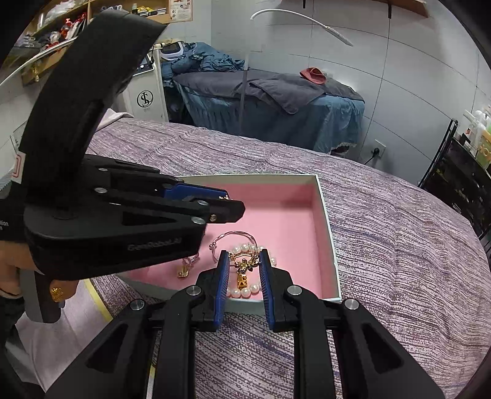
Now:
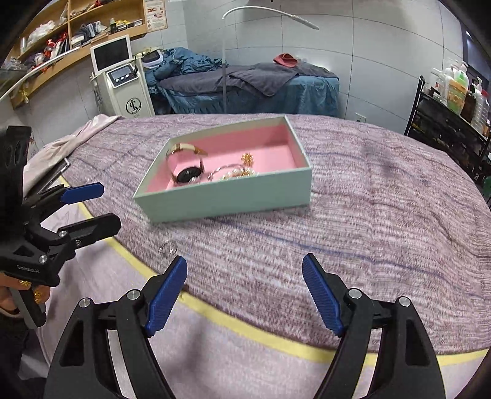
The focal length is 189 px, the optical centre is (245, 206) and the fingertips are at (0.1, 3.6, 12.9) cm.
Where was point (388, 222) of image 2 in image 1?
[398, 337]
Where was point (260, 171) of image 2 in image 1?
[275, 256]
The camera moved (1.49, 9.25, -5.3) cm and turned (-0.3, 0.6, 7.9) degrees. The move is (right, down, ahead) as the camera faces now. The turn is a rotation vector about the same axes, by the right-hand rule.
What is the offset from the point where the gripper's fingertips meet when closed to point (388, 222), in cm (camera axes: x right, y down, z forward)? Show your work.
Match in image 1: (398, 337)
Lens distortion: too large to triangulate
Estimated depth ≈ 16.1 cm
Right of the camera ≈ 15.5 cm
Down from the camera ≈ 1.7 cm
Offset = (right, down, depth) - fingertips = (15.5, 1.7, 16.1) - (0.1, 3.6, 12.9) = (15.4, -1.9, 3.2) cm
If I closed now, would that point be between the fingertips? no
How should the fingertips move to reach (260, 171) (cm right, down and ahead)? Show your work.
Match in image 1: (275, 256)
Lens distortion: small
With the camera's turn undone = (275, 256) rotated by (0.3, -0.6, -7.9) degrees = (279, 250)
Shift in y = 250 - 171 = 79 px
Pixels from centre = 250 - 206 = 44 px
Depth = (focal length × move down - pixels from centre × move ahead) / shift = (189 × 9.25 - 44 × (-5.3)) / 79 = (1748.25 - (-233.2)) / 79 = 1981.45 / 79 = 25.1 cm
Right of the camera = (x - centre x) × depth / focal length = (260 - 245) × 25.1 / 189 = 2.0 cm
Down from the camera = (y - centre y) × depth / focal length = (171 - 206) × 25.1 / 189 = -4.6 cm
Offset = (right, down, depth) - fingertips = (2.0, -4.6, 25.1) - (0.1, 3.6, 12.9) = (1.9, -8.2, 12.2) cm
If I closed now, would that point be between the fingertips? no
